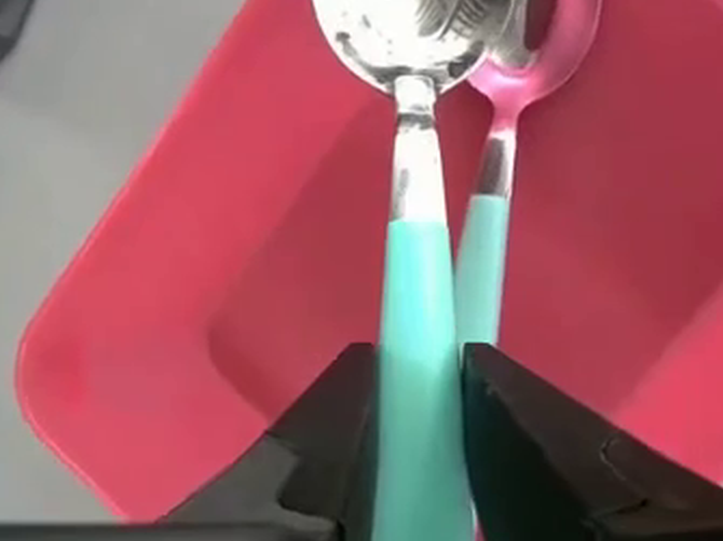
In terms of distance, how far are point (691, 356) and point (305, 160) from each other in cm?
11.5

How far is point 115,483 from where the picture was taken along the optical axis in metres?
0.157

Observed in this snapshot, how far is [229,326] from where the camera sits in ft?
0.716

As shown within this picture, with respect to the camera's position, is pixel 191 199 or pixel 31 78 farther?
pixel 31 78

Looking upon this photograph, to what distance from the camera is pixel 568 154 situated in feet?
0.625

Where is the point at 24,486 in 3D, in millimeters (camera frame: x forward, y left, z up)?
(244, 117, -75)

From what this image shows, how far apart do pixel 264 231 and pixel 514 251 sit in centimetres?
7.2

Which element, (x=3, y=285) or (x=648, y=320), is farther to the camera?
(x=3, y=285)

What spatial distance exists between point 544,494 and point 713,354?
0.113 m

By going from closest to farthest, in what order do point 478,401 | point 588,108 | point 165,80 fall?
point 478,401 < point 588,108 < point 165,80

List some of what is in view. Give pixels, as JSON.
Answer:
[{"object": "teal-handled silver spoon", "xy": [413, 136]}]

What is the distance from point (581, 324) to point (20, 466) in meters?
0.194

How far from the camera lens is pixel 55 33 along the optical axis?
0.238 meters

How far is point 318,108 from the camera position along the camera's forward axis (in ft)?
0.610

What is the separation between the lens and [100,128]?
0.766 ft

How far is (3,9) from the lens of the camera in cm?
23.1

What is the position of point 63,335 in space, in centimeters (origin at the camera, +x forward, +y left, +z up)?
(16.2, 6.9, -1.5)

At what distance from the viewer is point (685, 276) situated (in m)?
0.183
